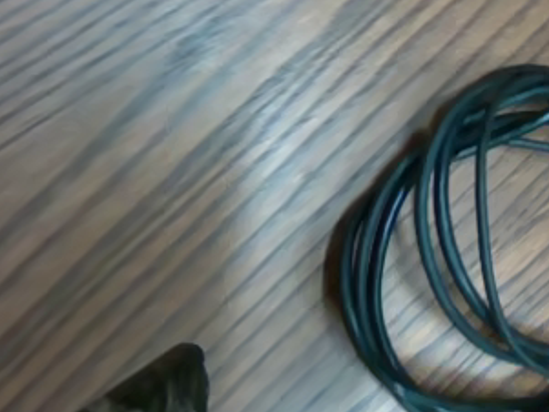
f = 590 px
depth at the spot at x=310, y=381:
0.200 m.
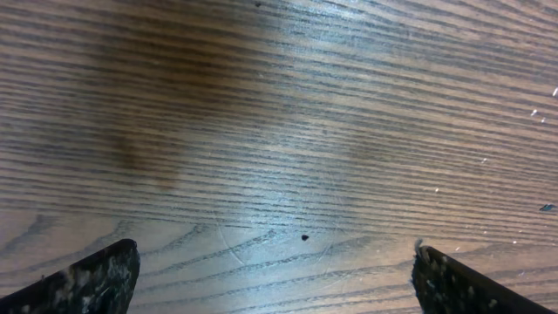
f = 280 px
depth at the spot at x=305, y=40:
0.103 m.
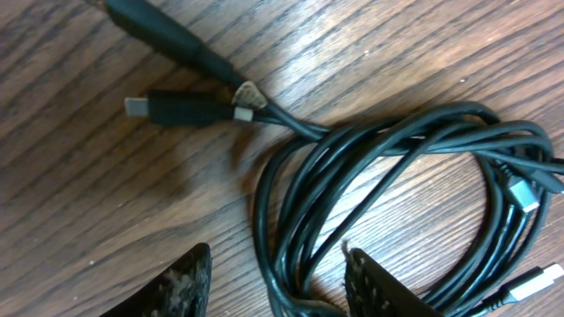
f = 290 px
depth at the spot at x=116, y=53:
0.093 m.
